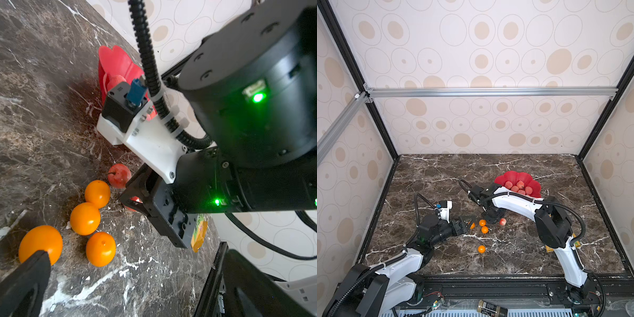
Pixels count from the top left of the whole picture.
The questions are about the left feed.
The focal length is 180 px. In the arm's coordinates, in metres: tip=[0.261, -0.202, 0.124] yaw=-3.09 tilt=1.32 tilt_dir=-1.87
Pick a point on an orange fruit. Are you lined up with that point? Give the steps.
Orange fruit: pixel (39, 244)
Where the gripper would land if lowered straight down: (26, 278)
Gap right in the picture ≈ -0.011 m, after correcting for the viewing angle (in raw pixels, the point is right of the landing spot)
Gap up in the picture ≈ 0.019 m
Picture right, in the arm's axes = (cos(yaw), sin(yaw)) = (cos(-3.09), sin(-3.09)) = (-0.999, -0.052)
Picture up, in the arm's axes = (-sin(yaw), cos(yaw)) = (0.052, -0.999)
Move = gap right × picture right + gap up × picture up = -0.011 × (-0.999, -0.052) + 0.019 × (0.052, -0.999) = (0.012, -0.018) m
New position = tip + move = (0.261, -0.202) + (0.012, -0.018) = (0.273, -0.220) m
Distance to move = √(0.012² + (-0.018)²) = 0.022 m
Lined up (within 0.02 m)? 0.022 ≥ 0.02, so no
